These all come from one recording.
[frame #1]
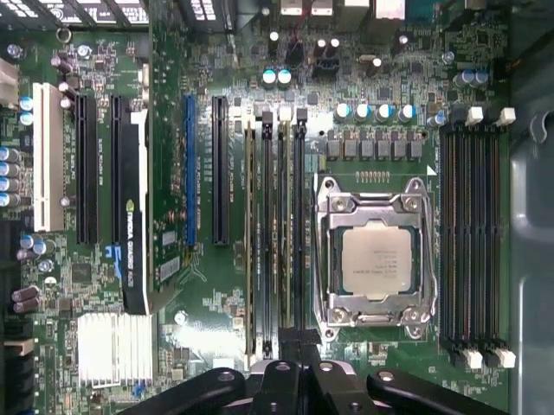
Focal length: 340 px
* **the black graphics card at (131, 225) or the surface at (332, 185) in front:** the black graphics card at (131, 225)
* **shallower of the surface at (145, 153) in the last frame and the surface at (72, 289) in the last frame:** the surface at (145, 153) in the last frame
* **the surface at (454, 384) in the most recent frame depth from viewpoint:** 22.0 cm
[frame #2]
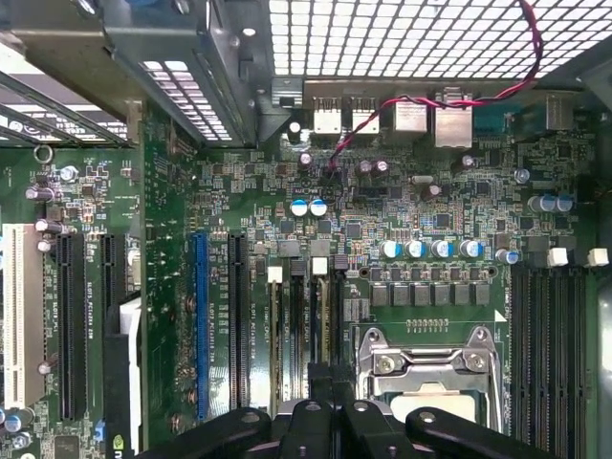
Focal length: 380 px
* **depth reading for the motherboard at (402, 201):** 19.3 cm
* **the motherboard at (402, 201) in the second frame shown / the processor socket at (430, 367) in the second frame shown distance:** 8.5 cm
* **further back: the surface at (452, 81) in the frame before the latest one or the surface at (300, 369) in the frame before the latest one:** the surface at (452, 81) in the frame before the latest one
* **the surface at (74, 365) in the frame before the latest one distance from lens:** 21.1 cm
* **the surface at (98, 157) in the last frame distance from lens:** 18.7 cm
